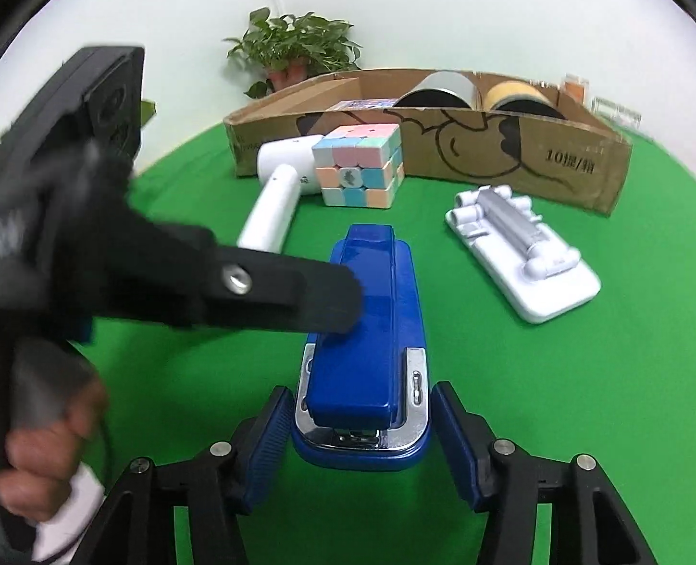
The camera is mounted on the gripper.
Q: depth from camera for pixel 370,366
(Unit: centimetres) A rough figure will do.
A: Approximately 10 cm
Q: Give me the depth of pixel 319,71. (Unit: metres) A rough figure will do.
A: Approximately 0.94 m
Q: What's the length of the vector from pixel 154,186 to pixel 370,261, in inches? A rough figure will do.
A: Approximately 23 in
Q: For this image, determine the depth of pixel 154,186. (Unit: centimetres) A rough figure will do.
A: Approximately 50 cm
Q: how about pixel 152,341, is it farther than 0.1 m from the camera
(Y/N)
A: Y
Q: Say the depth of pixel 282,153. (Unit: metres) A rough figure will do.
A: Approximately 0.26 m
